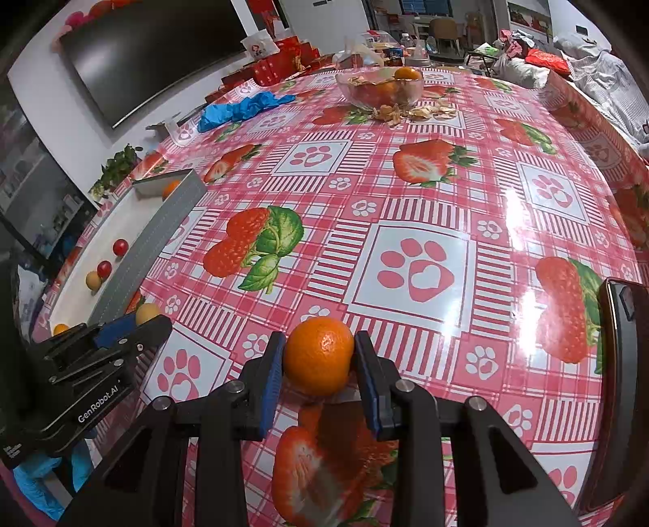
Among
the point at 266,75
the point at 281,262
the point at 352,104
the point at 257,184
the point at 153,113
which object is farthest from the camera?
the point at 266,75

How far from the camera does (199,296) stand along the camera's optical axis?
18.2cm

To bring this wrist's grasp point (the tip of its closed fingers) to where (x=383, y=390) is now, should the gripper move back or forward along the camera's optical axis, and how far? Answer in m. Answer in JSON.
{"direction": "back", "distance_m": 0.055}

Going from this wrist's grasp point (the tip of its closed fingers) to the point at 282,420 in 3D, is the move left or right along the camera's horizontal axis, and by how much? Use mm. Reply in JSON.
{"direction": "left", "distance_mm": 20}

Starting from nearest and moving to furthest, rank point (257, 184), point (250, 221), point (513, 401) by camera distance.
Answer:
1. point (513, 401)
2. point (250, 221)
3. point (257, 184)

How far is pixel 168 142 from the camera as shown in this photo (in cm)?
40.1

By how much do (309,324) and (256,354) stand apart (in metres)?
0.055

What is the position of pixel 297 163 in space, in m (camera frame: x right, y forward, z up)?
(-0.021, 0.245, 0.121)

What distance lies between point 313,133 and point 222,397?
310 millimetres

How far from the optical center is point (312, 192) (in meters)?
0.210

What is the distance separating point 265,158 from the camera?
27.4 centimetres

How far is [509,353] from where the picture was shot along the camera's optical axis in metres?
0.101

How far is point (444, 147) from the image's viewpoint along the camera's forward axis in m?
0.202

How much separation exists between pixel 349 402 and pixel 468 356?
0.066 m

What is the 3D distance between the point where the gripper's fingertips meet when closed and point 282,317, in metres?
0.035

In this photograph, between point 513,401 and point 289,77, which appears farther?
point 289,77

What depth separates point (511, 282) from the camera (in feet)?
0.393

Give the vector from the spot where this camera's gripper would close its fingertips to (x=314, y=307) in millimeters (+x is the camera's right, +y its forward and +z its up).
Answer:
(-3, 20, 18)

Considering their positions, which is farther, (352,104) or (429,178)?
(352,104)

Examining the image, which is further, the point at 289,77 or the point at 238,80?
the point at 289,77

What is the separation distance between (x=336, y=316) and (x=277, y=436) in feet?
0.250

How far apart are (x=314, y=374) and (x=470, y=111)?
37.4 cm

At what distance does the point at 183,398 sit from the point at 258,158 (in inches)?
10.68

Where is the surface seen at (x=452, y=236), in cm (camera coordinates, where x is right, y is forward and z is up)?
(9.0, 14.8, 2.8)

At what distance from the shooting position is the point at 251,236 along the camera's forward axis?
200mm

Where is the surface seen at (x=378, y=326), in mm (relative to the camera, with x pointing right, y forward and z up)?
(33, 132, -27)

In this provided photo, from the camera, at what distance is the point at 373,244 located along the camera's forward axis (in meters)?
0.163
